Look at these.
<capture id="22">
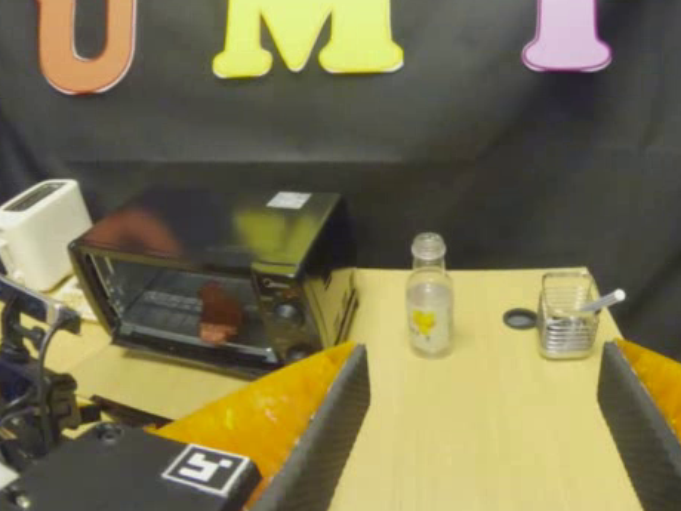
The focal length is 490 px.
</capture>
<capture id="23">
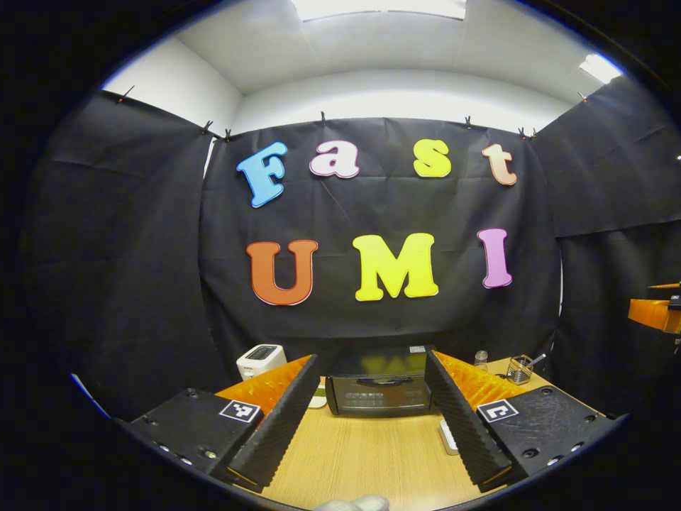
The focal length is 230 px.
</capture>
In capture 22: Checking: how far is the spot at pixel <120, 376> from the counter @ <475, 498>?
Roughly 51.9 centimetres.

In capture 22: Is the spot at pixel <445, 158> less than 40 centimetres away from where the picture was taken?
no

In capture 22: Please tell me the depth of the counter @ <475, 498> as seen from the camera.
Close to 42.3 centimetres.

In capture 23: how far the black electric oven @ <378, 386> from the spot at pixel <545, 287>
That's roughly 86.8 centimetres.

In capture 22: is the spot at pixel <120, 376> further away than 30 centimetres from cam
yes

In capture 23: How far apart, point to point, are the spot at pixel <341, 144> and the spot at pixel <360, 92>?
50.3 centimetres

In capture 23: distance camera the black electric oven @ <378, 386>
I'd say 46.2 centimetres.

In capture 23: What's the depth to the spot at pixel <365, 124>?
Approximately 90.9 centimetres.

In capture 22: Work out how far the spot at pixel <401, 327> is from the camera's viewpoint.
Maybe 71.7 centimetres.

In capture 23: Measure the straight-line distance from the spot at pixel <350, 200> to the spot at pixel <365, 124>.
Estimated: 46.3 centimetres.

